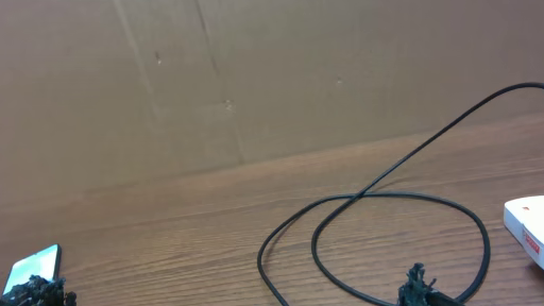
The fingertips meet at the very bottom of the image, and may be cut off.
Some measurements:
[INFO] the white plug left-right relation to gripper: right
[INFO] the white plug camera depth: 29.5 centimeters
